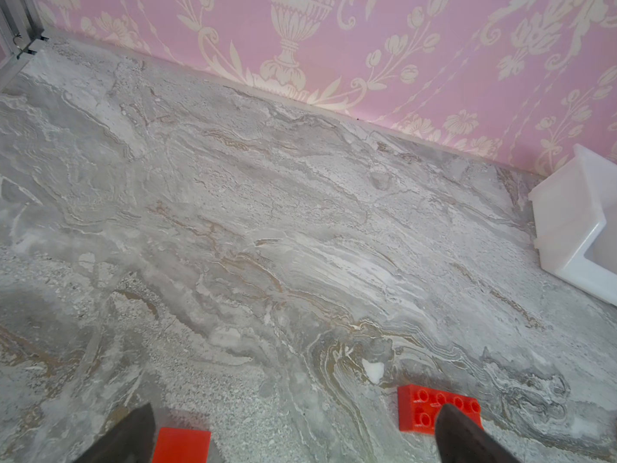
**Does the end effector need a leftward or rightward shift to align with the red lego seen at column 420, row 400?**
right

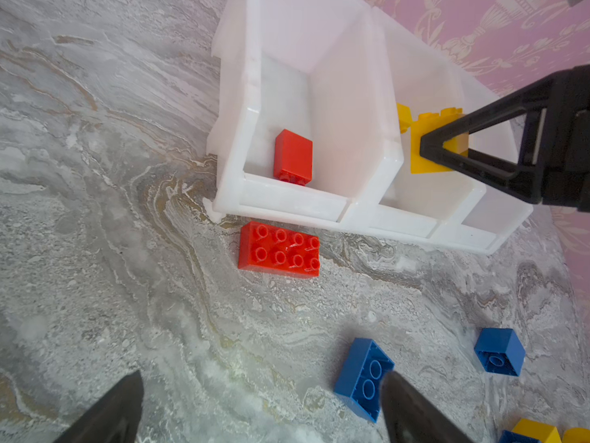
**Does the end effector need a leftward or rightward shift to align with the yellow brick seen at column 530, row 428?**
right

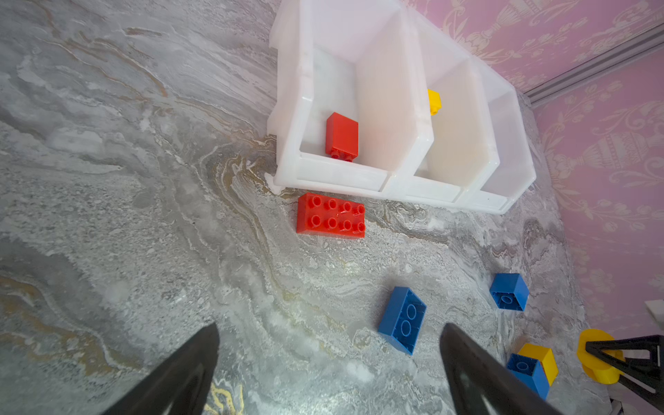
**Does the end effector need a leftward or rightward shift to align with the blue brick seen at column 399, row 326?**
right

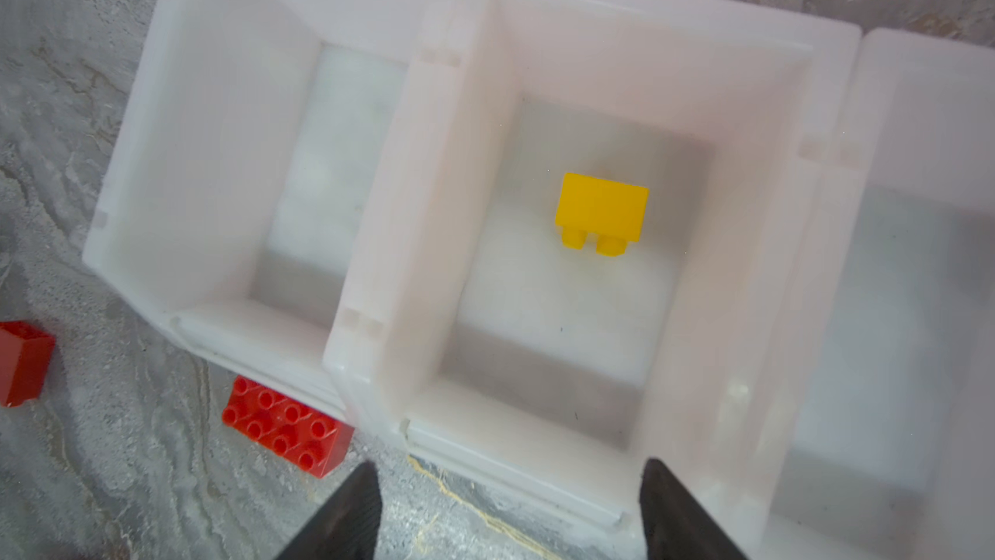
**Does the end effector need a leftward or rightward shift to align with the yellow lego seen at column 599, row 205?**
right

